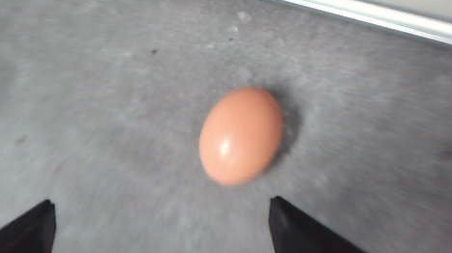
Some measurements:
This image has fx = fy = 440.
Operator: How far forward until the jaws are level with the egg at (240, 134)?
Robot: Approx. 114 mm.
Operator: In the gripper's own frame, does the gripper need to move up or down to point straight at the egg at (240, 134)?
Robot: Down.
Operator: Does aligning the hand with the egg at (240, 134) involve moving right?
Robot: Yes.
